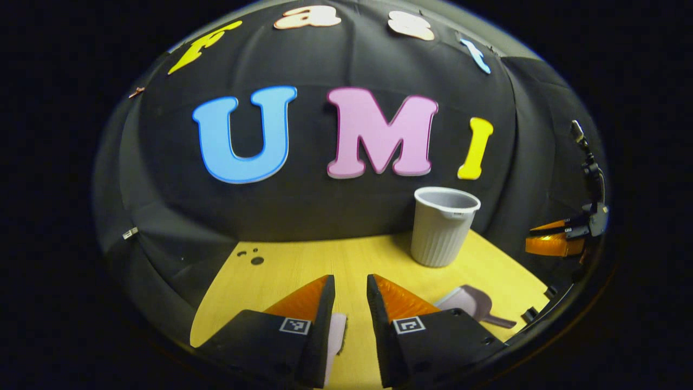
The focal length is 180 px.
Where along the depth axis is the surface at (314, 305), counting from the camera? Use centimetres. Digits only. 7.8
What depth does the camera see the surface at (419, 105) at? Use centimetres. Digits only. 32.4
Camera-to-surface at (397, 102) range? Use centimetres. Digits only. 31.7
